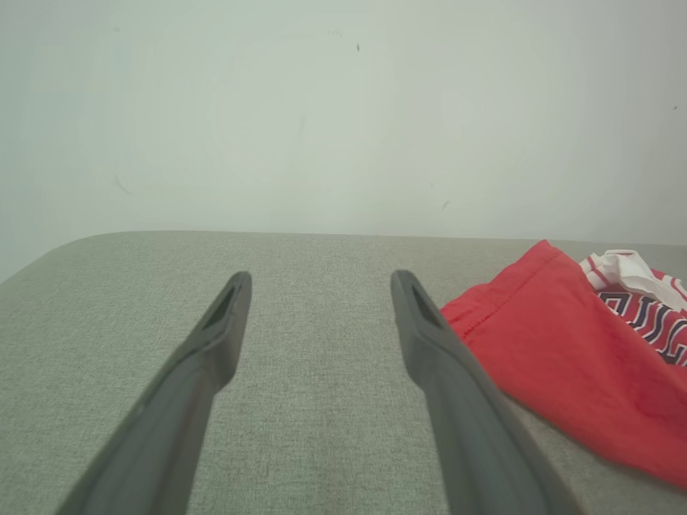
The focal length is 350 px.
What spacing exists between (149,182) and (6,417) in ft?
1.58

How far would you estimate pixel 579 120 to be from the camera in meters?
0.63

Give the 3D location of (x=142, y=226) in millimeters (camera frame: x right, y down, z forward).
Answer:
(-377, -59, 622)

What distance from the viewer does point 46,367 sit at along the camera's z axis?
0.764ft

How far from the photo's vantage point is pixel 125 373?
232 millimetres

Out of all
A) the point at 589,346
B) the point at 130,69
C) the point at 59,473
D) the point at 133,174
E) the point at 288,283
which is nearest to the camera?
the point at 59,473

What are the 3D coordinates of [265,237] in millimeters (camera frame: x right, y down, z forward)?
(-102, -25, 445)

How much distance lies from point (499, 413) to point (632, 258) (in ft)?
1.15

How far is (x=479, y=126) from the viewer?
0.61m

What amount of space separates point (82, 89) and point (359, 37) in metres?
0.45

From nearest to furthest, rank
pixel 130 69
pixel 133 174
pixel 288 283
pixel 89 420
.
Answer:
pixel 89 420
pixel 288 283
pixel 130 69
pixel 133 174

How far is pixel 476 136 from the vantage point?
2.035ft

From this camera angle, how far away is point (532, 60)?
1.902 ft

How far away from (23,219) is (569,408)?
2.788 ft

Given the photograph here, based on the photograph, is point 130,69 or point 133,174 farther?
point 133,174

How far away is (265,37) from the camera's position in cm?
52.7

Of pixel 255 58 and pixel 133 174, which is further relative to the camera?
pixel 133 174

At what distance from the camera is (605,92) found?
0.61 meters

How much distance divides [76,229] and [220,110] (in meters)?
0.36

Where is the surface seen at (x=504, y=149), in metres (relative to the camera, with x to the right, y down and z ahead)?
(0.280, -0.189, 0.635)

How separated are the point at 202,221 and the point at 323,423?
0.51 metres

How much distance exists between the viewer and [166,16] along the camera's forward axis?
1.649ft

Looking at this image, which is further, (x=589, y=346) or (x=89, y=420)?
(x=589, y=346)
